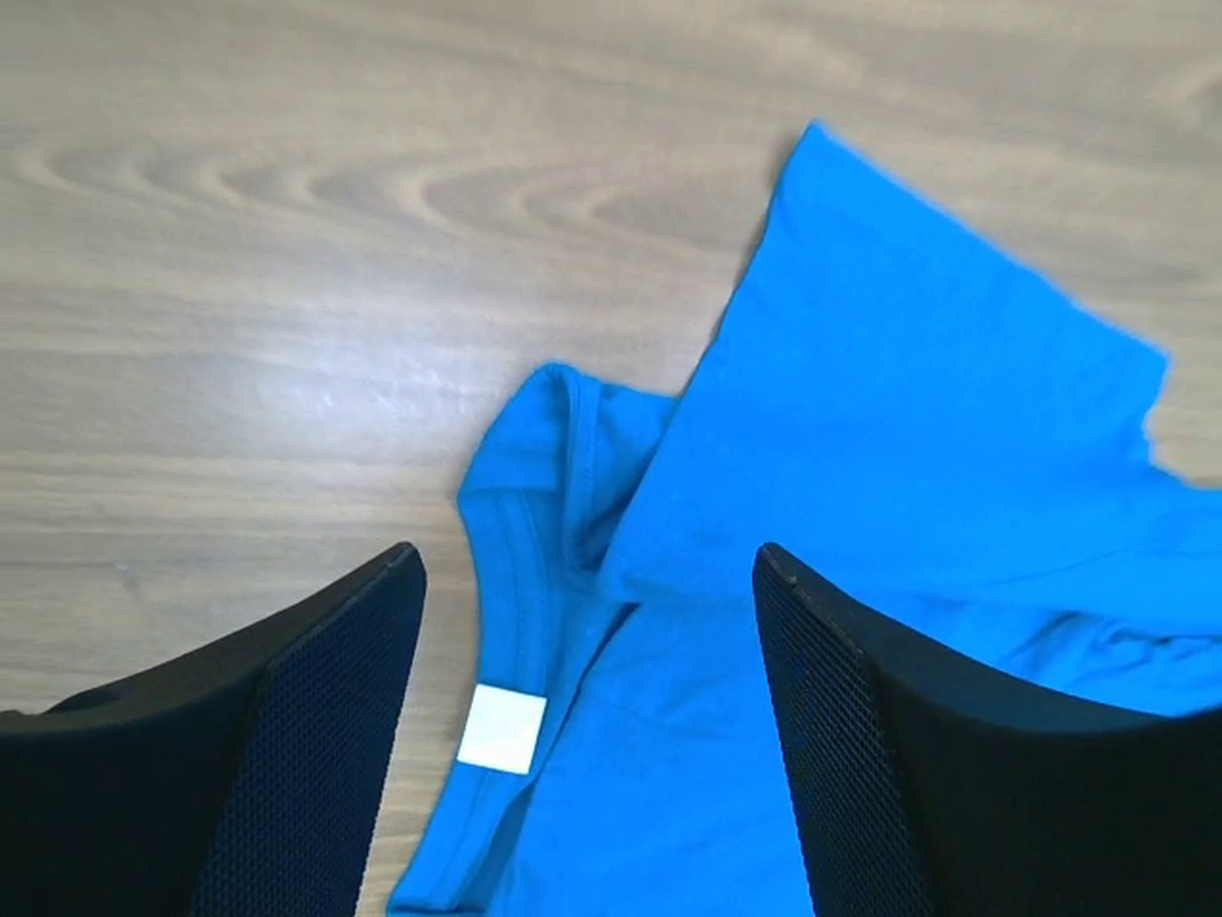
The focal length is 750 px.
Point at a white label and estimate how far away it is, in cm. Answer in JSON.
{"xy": [506, 717], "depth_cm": 25.0}
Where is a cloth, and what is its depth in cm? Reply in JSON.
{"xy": [902, 411], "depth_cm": 27.3}
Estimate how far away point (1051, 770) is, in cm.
4.9
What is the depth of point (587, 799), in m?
0.255
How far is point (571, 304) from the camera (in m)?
0.255
